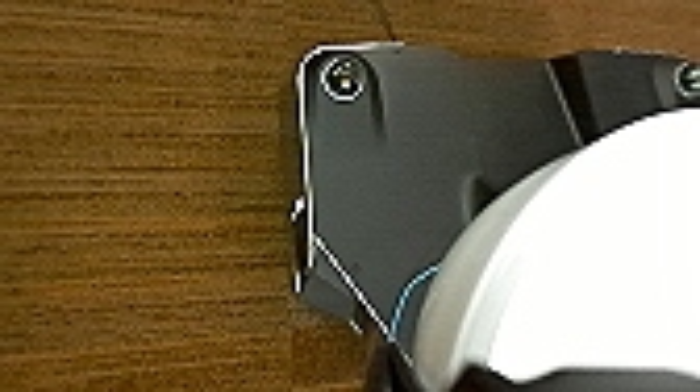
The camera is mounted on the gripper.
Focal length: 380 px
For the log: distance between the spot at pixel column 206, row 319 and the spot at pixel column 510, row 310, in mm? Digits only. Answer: 656
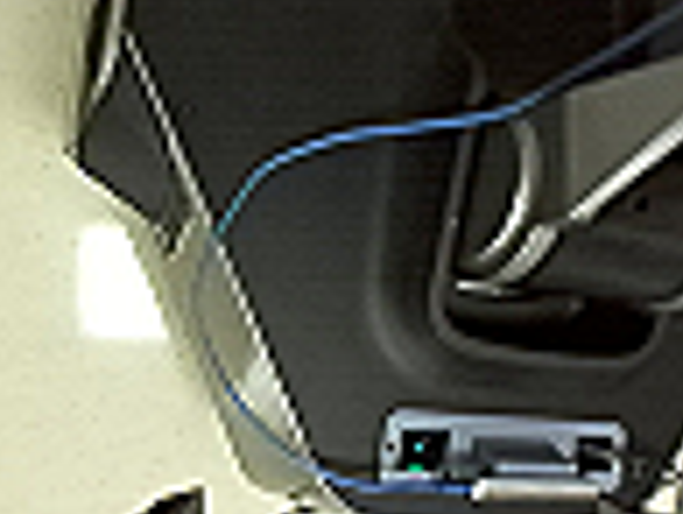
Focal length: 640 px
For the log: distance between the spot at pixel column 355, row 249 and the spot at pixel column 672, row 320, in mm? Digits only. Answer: 309
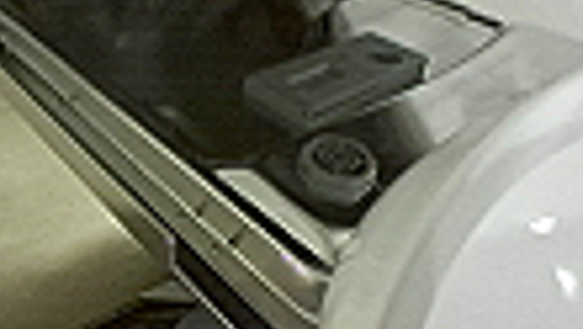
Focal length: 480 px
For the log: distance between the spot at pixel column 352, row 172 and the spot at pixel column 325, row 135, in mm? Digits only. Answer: 41
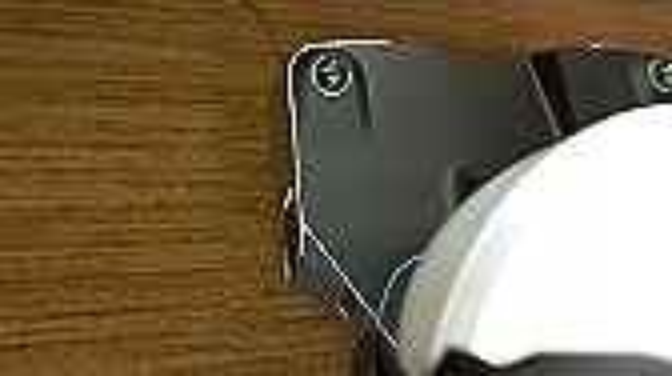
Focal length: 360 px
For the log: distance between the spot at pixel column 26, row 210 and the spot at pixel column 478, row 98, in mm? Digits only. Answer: 779
